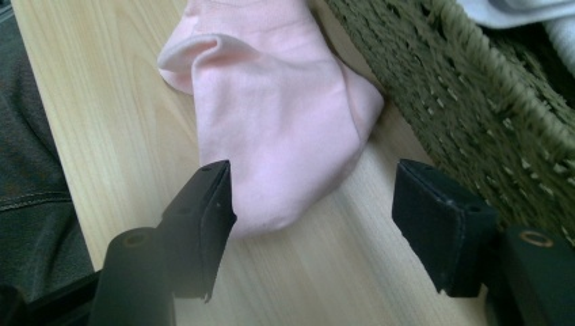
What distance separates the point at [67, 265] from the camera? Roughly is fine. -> 26 centimeters
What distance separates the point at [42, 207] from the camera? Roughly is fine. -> 27 centimeters
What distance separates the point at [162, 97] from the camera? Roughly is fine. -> 18 centimeters
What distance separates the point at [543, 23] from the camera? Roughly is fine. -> 15 centimeters
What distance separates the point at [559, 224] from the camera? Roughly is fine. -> 10 centimeters
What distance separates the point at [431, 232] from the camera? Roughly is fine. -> 8 centimeters
